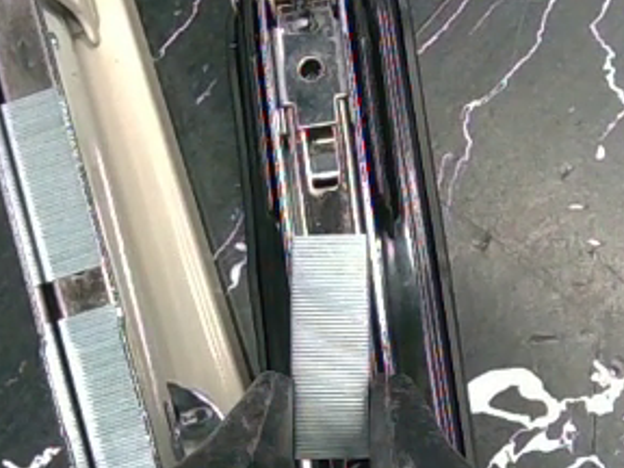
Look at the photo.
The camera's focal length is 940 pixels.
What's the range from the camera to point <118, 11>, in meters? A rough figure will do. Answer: 0.20 meters
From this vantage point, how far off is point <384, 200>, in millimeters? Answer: 164 millimeters
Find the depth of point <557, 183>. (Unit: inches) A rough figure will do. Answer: 7 inches
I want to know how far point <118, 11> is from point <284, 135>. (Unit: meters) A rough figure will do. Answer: 0.06 meters
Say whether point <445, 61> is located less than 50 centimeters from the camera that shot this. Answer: yes
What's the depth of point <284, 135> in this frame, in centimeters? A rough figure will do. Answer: 16 centimeters
